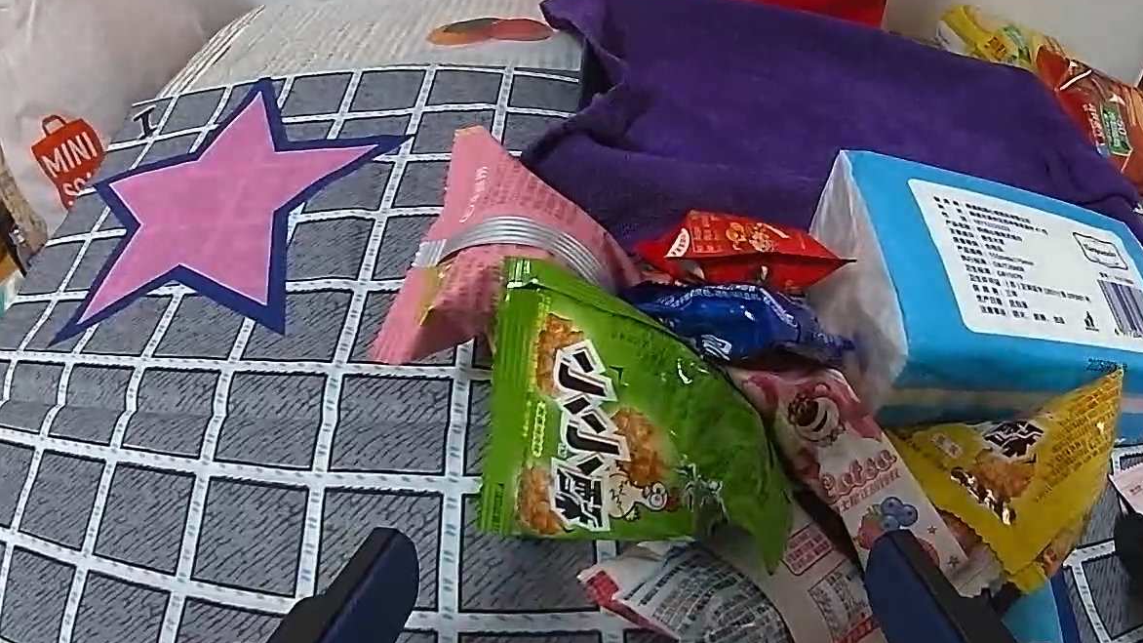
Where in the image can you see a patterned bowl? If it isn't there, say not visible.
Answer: not visible
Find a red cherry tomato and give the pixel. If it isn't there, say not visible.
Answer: not visible
Give the pixel coordinates of a green cracker bag. If it isn't there, say not visible.
Answer: 625,414
